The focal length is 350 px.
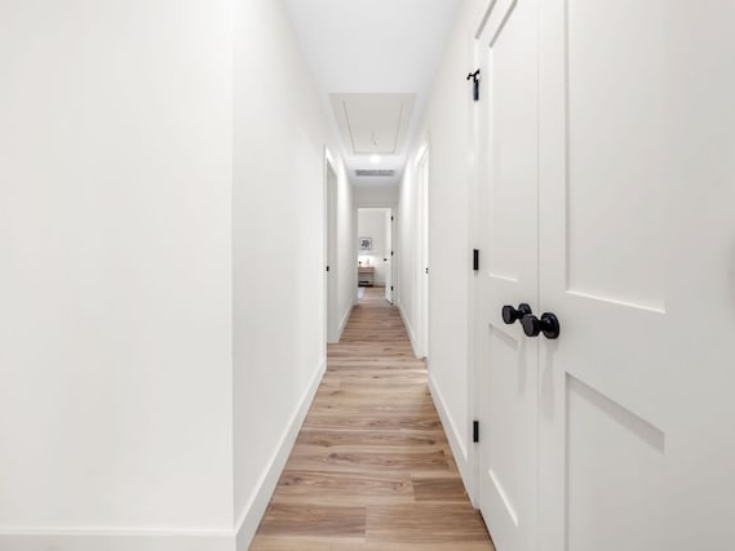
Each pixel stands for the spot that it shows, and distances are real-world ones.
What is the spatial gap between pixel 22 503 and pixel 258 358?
0.89m

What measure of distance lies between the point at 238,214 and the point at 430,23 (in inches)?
63.8

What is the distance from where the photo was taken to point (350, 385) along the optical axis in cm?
284

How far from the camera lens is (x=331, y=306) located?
4.30m

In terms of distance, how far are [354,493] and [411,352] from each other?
2.34 m

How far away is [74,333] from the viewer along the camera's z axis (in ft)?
3.89

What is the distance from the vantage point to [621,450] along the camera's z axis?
2.12ft

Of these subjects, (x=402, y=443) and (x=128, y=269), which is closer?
(x=128, y=269)

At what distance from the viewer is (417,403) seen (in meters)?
2.48

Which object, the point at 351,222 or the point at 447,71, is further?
the point at 351,222

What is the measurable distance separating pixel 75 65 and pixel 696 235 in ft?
5.57

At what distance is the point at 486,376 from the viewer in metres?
1.38

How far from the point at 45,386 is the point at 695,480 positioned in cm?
171

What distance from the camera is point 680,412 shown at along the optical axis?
513 mm

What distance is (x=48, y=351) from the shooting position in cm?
119

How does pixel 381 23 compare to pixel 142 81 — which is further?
pixel 381 23

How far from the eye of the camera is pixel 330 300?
4295 mm

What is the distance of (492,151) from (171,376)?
1.37 metres

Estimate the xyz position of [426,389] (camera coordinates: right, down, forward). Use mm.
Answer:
(466, 894, 2757)

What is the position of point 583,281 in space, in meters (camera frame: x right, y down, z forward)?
(0.47, 0.01, 0.76)

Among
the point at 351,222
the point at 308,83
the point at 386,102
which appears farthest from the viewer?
the point at 351,222

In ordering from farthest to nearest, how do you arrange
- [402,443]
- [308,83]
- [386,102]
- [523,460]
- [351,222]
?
1. [351,222]
2. [386,102]
3. [308,83]
4. [402,443]
5. [523,460]

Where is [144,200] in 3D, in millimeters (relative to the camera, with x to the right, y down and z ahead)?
(-742, -248, 1169)
